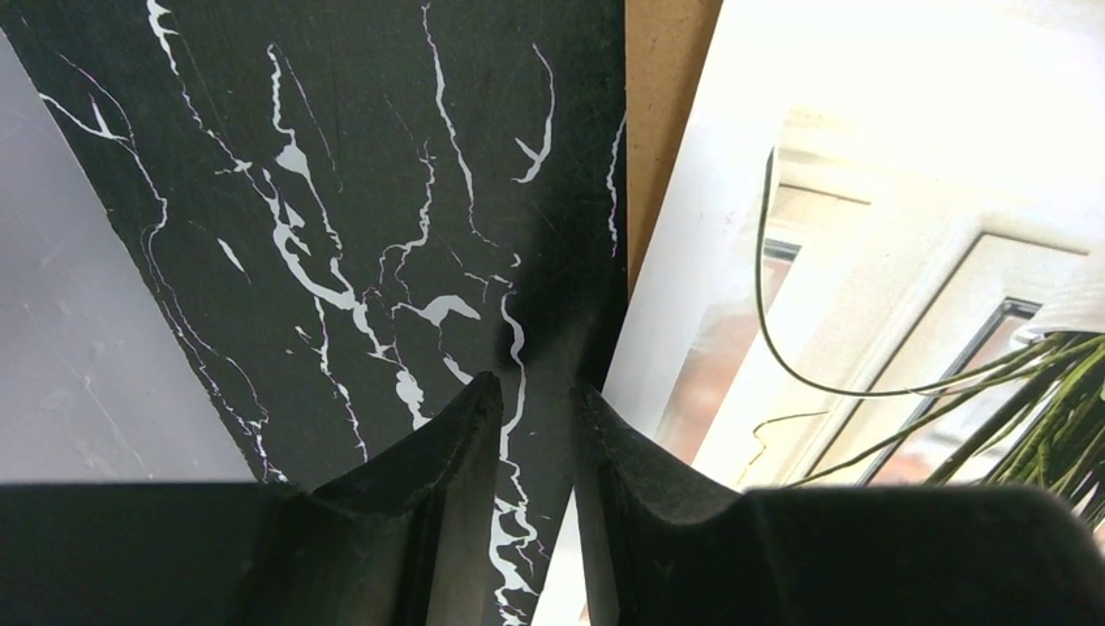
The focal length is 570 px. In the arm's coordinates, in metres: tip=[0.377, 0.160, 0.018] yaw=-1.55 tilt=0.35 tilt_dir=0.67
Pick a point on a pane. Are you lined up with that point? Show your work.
Pane: pixel (931, 444)
Going straight down, the gripper lands at: (536, 378)
Gap right in the image ≈ 0.096 m
Gap up in the image ≈ 0.002 m
Image right, in the arm's axes = (cos(yaw), sin(yaw)) = (cos(-1.55), sin(-1.55)) = (0.021, -1.000)
Image up, in the arm's axes = (-sin(yaw), cos(yaw)) = (1.000, 0.021)
Move = gap right × image right + gap up × image up = 0.096 × (0.021, -1.000) + 0.002 × (1.000, 0.021) = (0.004, -0.096) m
New position = tip + move = (0.377, 0.160) + (0.004, -0.096) = (0.381, 0.064) m
Length of the move = √(0.004² + (-0.096)²) = 0.096 m
Lined up (within 0.02 m)? 0.096 ≥ 0.02, so no
